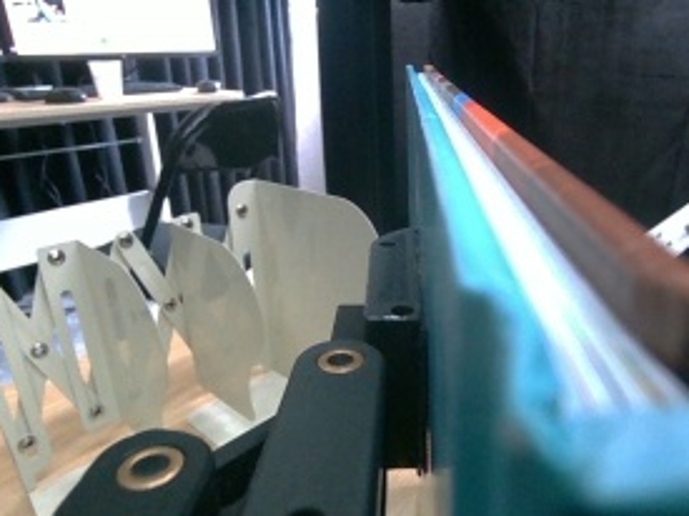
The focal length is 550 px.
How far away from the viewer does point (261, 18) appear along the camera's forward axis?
2318 millimetres

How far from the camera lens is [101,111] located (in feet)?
4.86

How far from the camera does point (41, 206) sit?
196.6 centimetres

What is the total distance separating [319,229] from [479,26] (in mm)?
1256

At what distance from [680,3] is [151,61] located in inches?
67.89

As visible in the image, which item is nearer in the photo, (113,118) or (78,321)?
(78,321)

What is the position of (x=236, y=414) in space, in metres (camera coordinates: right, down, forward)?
(-0.082, 0.122, 0.432)

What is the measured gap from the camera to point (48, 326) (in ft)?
1.18

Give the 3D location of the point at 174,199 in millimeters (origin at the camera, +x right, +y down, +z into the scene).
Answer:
(-694, -243, 2318)

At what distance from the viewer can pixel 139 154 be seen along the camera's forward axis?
217.8 centimetres

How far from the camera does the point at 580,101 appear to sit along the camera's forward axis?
1263 mm

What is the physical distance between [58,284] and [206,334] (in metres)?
0.10

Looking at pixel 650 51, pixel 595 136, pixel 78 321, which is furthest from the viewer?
pixel 595 136

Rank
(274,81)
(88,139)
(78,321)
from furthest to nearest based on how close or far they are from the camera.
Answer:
(274,81) > (88,139) > (78,321)

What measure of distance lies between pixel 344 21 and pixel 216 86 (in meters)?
0.46

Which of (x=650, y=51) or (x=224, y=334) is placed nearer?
(x=224, y=334)

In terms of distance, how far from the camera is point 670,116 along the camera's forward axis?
1.11 metres

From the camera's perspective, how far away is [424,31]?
156.4 centimetres

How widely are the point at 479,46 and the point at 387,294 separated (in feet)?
4.92

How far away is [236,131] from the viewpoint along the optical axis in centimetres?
114.6

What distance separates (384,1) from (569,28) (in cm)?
50.9

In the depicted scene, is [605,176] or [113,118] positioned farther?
[113,118]

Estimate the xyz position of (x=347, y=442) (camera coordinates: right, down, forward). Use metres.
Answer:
(0.000, 0.023, 0.067)
